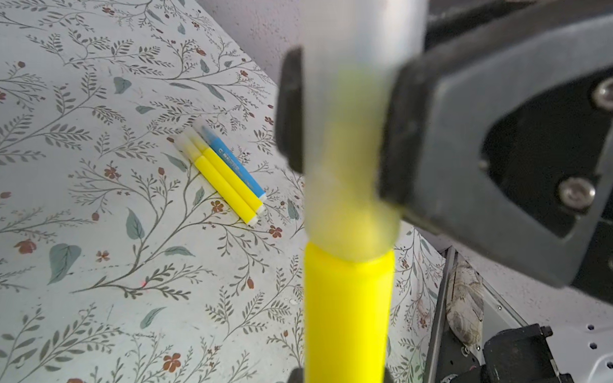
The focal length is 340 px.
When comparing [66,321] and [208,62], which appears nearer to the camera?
[66,321]

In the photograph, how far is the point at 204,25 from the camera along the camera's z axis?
0.605 m

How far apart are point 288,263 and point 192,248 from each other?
4.12 inches

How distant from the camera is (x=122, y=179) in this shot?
35.5cm

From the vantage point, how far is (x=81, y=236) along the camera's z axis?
0.305 metres

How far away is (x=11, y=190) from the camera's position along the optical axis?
11.80 inches

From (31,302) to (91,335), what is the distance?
0.044 metres

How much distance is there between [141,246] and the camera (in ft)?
1.066

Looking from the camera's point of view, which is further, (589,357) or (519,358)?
(519,358)

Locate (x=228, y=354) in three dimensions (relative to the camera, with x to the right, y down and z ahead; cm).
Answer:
(-6.5, 13.3, 30.7)

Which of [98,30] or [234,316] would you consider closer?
[234,316]

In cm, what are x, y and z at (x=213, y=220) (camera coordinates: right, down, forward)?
(-9.7, 2.9, 38.1)

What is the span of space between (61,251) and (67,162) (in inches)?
3.38

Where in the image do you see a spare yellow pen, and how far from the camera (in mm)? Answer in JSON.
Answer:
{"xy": [225, 184], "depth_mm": 405}

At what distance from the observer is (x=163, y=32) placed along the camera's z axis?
532mm

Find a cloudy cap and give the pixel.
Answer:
(361, 22)

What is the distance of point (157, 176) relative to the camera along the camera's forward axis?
1.238ft

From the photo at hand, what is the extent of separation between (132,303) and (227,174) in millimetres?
164

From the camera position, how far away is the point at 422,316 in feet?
1.586
